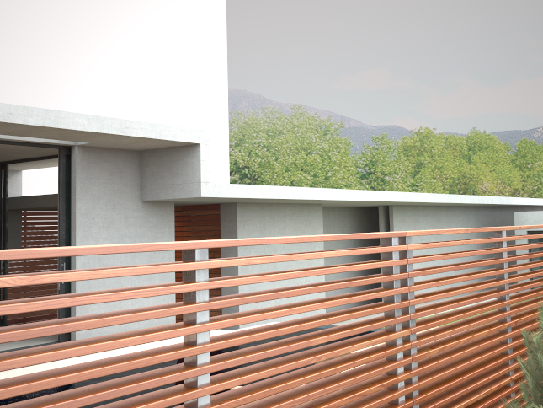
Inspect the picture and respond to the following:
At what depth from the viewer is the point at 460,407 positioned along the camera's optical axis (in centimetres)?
514

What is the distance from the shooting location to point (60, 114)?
10.6 meters

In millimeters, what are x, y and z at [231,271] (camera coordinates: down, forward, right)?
(1413, 16009, -850)

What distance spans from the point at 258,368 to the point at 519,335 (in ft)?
12.0

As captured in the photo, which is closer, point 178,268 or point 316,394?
point 178,268

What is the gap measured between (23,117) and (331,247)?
1270 centimetres

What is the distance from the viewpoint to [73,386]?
910cm

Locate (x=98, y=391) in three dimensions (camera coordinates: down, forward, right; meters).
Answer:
(0.66, 2.73, -0.61)

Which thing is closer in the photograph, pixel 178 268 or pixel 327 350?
pixel 178 268

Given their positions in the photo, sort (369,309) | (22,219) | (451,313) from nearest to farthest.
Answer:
(369,309)
(451,313)
(22,219)

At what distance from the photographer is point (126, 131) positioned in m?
11.6

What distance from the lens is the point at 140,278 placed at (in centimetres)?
1369

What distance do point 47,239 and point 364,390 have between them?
1543 centimetres

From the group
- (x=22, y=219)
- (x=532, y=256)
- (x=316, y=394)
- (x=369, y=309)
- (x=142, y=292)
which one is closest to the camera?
(x=142, y=292)

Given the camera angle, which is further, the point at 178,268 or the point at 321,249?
the point at 321,249

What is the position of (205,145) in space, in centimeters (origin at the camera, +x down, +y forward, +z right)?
(-102, 1298, -114)

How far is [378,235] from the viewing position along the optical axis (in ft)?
14.3

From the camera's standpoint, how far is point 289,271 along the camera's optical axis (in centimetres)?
370

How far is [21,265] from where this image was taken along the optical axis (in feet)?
58.5

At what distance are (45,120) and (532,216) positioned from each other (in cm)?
1895

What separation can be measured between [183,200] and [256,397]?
10.8 meters

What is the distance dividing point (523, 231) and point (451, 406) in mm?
21362

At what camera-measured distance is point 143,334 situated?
9.54ft
